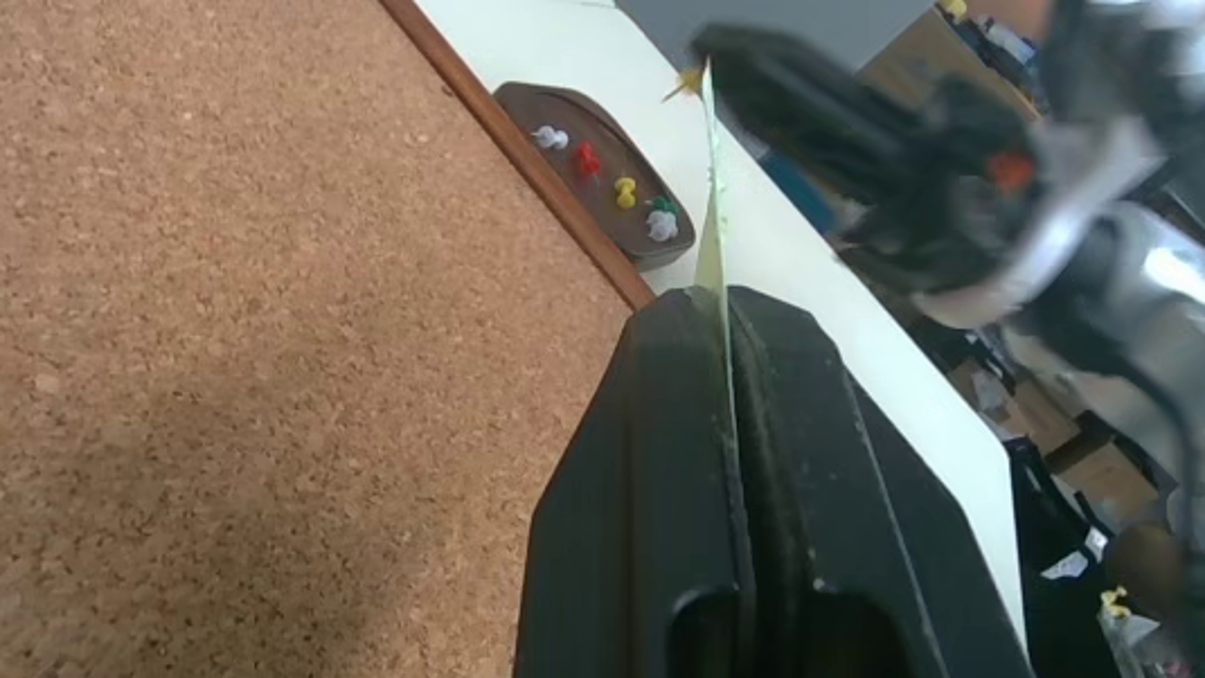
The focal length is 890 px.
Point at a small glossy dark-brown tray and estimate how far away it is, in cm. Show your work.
Location: (557, 106)
Edge pixels: (535, 87), (677, 256)
Size in pixels = √((677 − 535)² + (256 − 87)²) = 221 px
Actual size ≈ 9.2 cm
Depth = focal length × actual size ÷ size in pixels = 890 × 9.2 ÷ 221 = 37.0 cm
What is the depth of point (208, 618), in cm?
13.0
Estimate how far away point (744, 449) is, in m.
0.068
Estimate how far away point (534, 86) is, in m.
0.366
